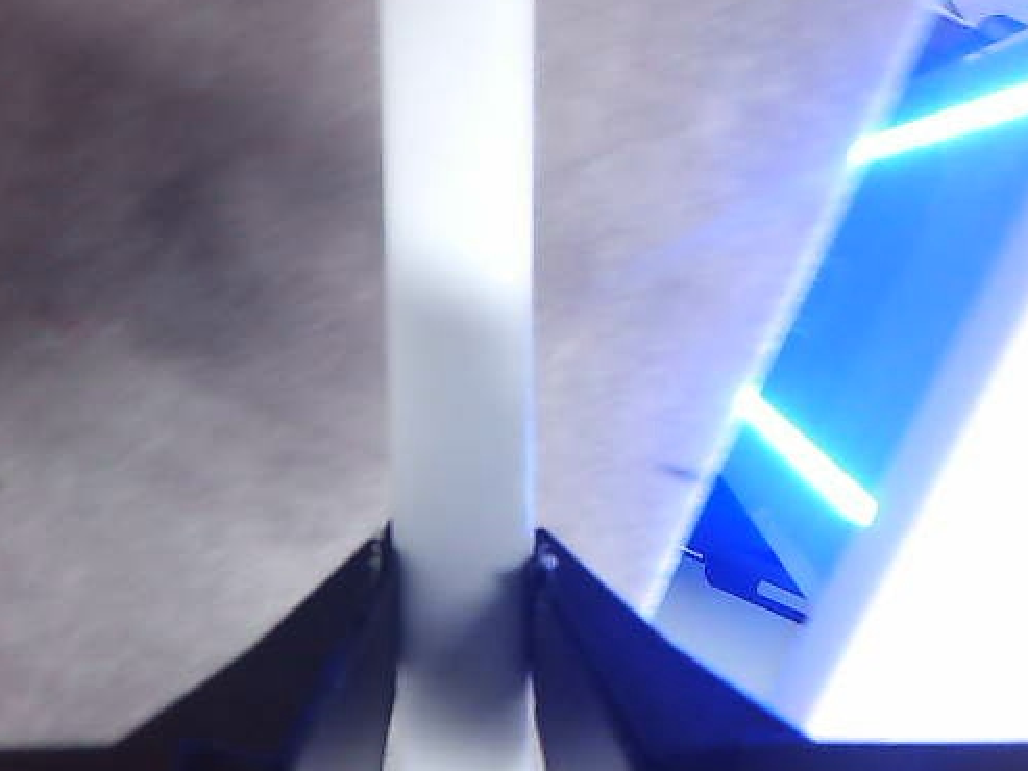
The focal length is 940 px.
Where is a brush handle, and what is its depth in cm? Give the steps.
Pixel: (459, 394)
Endpoints: (389, 371), (533, 370)
Size in the image = √((533 - 389)² + (371 - 370)²) = 144 px
Physical size ≈ 1.8 cm
Depth = focal length × physical size / size in the image = 940 × 1.8 / 144 = 11.8 cm
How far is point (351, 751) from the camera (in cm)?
10.1
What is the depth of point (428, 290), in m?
0.113
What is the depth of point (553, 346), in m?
0.214
